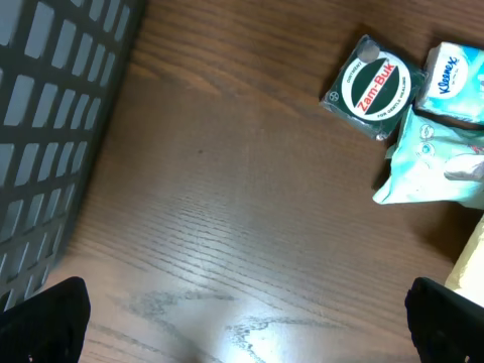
Which way sideways should the green-and-white tissue pack at pixel (451, 161) move so that it sits halfway across the photo horizontally?
A: right B: left
B
To get to the green-and-white tissue pack at pixel (451, 161), does the Kleenex pack at pixel (476, 85) need to travel up or down in the frame?
A: down B: up
A
In which horizontal direction in the image must the Kleenex pack at pixel (476, 85) be moved to line up with the gripper?
A: left B: right
A
